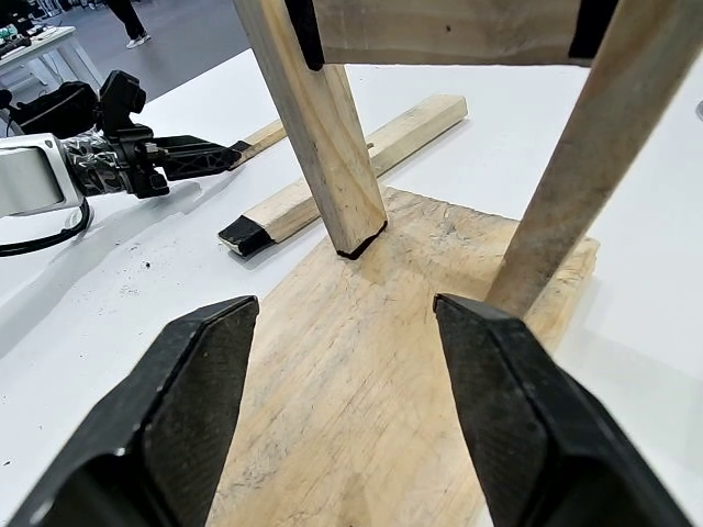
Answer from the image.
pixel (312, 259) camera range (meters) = 0.238
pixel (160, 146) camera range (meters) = 0.320
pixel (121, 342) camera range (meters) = 0.231
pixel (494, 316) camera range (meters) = 0.072
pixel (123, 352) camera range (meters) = 0.224
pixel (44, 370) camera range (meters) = 0.230
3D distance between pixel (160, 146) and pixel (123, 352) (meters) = 0.204
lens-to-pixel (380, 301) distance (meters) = 0.196
